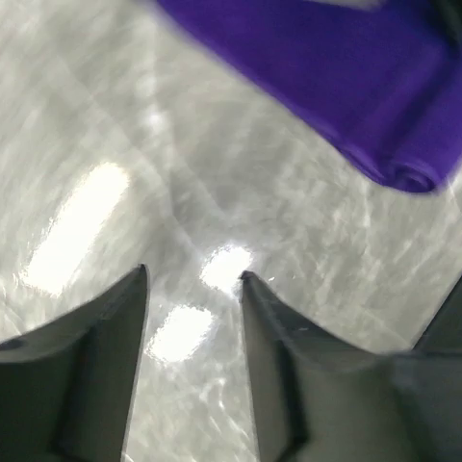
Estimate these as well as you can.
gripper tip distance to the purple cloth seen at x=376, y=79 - 8 in
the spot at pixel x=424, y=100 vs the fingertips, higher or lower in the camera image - higher
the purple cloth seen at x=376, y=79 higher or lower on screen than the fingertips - higher
